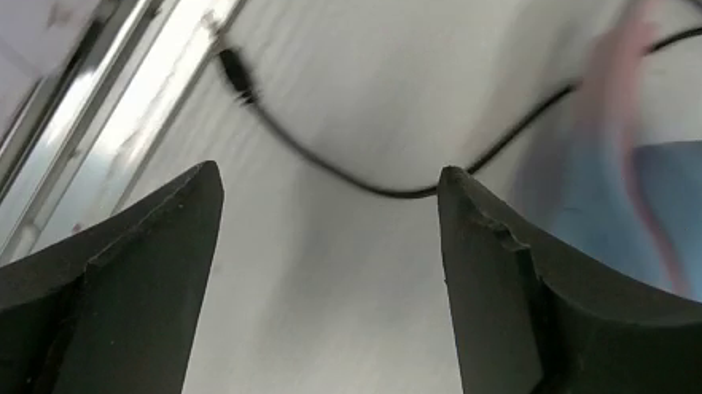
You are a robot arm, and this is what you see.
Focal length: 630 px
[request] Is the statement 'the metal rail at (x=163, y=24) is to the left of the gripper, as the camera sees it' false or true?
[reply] true
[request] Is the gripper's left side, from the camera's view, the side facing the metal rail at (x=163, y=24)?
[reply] yes
